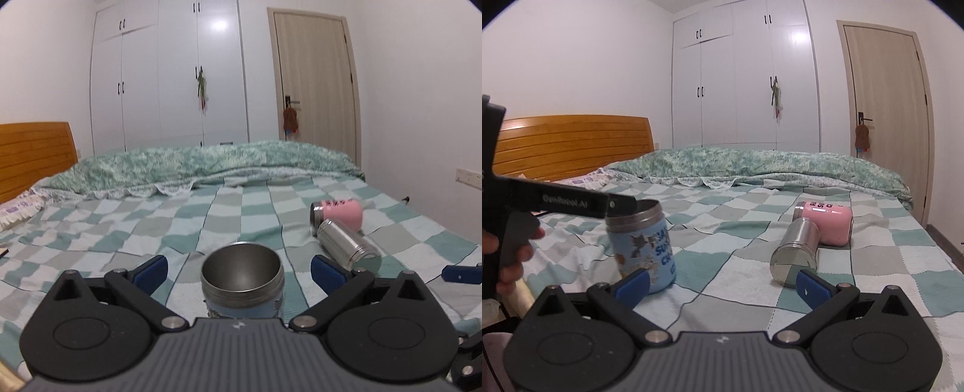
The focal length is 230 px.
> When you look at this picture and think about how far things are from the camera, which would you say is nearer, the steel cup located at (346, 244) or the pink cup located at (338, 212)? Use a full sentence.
In the depth comparison of the steel cup located at (346, 244) and the pink cup located at (338, 212), the closer one is the steel cup.
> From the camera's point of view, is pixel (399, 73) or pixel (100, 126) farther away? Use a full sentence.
Of the pair pixel (100, 126) and pixel (399, 73), the one farther out is pixel (100, 126).
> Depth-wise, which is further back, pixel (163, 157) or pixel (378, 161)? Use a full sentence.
Seen from the camera, of pixel (163, 157) and pixel (378, 161) the further one is pixel (378, 161).
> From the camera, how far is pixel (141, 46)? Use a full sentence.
In camera coordinates, pixel (141, 46) has a depth of 1.80m.
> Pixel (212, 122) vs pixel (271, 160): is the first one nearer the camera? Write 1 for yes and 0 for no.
0
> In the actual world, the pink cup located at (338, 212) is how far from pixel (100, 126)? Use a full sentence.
distance from the pink cup located at (338, 212) to pixel (100, 126) is roughly 2.49m
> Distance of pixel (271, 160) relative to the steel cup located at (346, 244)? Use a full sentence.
The segment joining the steel cup located at (346, 244) and pixel (271, 160) has a length of 0.71m.
